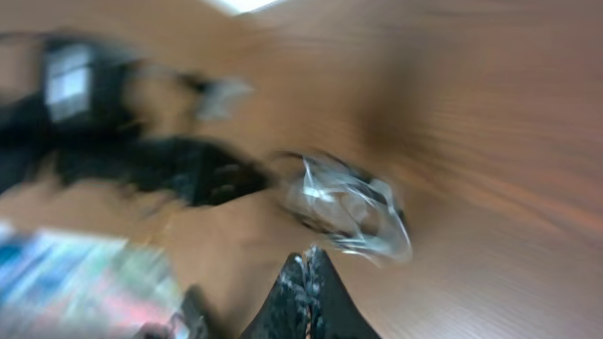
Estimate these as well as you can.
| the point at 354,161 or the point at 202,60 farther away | The point at 202,60. |
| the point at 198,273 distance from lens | 76.2 cm. |
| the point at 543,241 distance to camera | 26.3 cm. |
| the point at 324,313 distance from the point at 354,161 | 40.1 cm. |
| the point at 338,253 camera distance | 43.5 cm. |
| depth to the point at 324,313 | 6.4 cm. |
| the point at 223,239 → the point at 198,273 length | 13.6 cm. |
